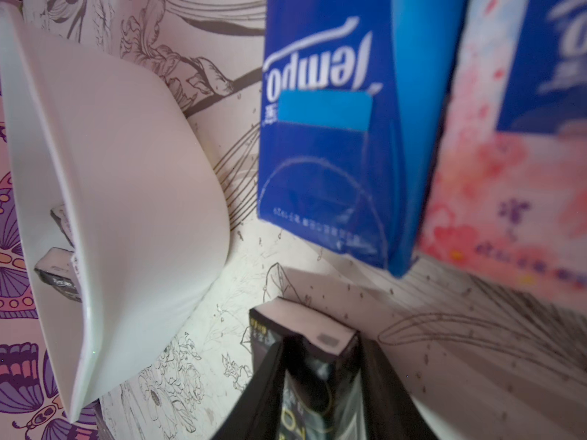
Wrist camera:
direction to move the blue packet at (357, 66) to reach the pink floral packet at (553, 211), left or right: right
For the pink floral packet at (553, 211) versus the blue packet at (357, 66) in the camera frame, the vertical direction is down.
